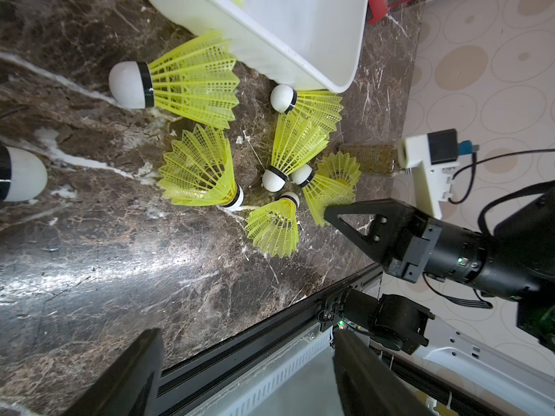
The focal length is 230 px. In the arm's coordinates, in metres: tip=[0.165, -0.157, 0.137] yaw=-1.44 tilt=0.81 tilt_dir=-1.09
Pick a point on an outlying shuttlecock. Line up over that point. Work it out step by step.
Outlying shuttlecock: pixel (318, 106)
Spot straight below the gripper: (132, 249)
Gap right in the picture ≈ 0.195 m
Gap up in the picture ≈ 0.118 m
Picture right, in the arm's axes = (cos(yaw), sin(yaw)) = (cos(-1.44), sin(-1.44)) = (0.130, -0.991)
Picture up, in the arm's axes = (-sin(yaw), cos(yaw)) = (0.991, 0.130)
Move = gap right * picture right + gap up * picture up = 0.195 * (0.130, -0.991) + 0.118 * (0.991, 0.130) = (0.142, -0.178) m
Target = tip + move = (0.165, -0.157) + (0.142, -0.178) = (0.307, -0.335) m
Distance to move = sqrt(0.142^2 + (-0.178)^2) = 0.228 m
Lined up to begin with (within 0.02 m)? 0.228 >= 0.02, so no
